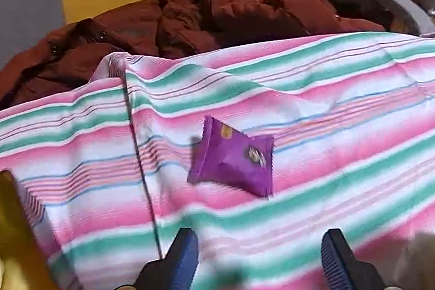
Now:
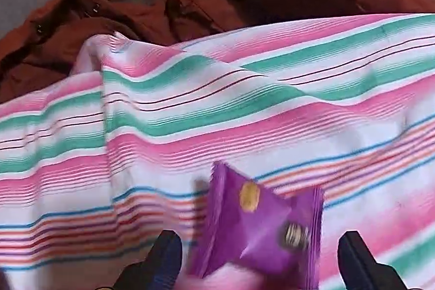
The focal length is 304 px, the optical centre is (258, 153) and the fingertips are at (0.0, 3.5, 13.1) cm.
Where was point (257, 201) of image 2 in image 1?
[232, 134]
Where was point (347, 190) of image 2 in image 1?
[291, 140]
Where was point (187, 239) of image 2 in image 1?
[188, 168]
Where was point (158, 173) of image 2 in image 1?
[168, 131]
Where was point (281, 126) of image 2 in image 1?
[247, 106]
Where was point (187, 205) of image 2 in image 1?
[188, 151]
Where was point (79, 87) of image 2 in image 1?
[103, 86]
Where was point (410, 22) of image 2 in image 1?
[344, 39]
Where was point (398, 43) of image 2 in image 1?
[333, 53]
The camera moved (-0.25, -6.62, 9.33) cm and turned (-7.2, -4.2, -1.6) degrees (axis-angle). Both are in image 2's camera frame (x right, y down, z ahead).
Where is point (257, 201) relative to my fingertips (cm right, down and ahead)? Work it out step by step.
In image 1: (232, 134)
Lens distortion: small
With the camera's turn undone = (232, 134) rotated by (7.2, 4.2, 1.6) degrees = (255, 95)
Parallax in y = 95 - 201 = -106 px
Pixels from centre = 95 - 153 = -58 px
Depth = (focal length * move down - pixels from centre * move ahead) / parallax = (304 * (-6.62) - (-58) * 9.33) / (-106) = (-2012.48 - (-541.14)) / (-106) = -1471.34 / (-106) = 13.9 cm
Right of the camera = (x - centre x) * depth / focal length = (257 - 258) * 13.9 / 304 = 0.0 cm
Down from the camera = (y - centre y) * depth / focal length = (201 - 153) * 13.9 / 304 = 2.2 cm
From the fingertips = (right, down, depth) - fingertips = (0.0, 2.2, 13.9) - (0.0, 3.5, 13.1) = (0.0, -1.3, 0.8) cm
If I closed now, would that point be between the fingertips? maybe
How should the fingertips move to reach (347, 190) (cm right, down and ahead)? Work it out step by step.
In image 1: (291, 140)
Lens distortion: small
With the camera's turn undone = (291, 140) rotated by (7.2, 4.2, 1.6) degrees = (315, 102)
Parallax in y = 102 - 190 = -88 px
Pixels from centre = 102 - 153 = -51 px
Depth = (focal length * move down - pixels from centre * move ahead) / parallax = (304 * (-6.62) - (-51) * 9.33) / (-88) = (-2012.48 - (-475.83)) / (-88) = -1536.65 / (-88) = 17.5 cm
Right of the camera ~ 5.3 cm
Down from the camera ~ 2.2 cm
From the fingertips = (right, down, depth) - fingertips = (5.3, 2.2, 17.5) - (0.0, 3.5, 13.1) = (5.3, -1.3, 4.4) cm
If I closed now, would that point be between the fingertips? no
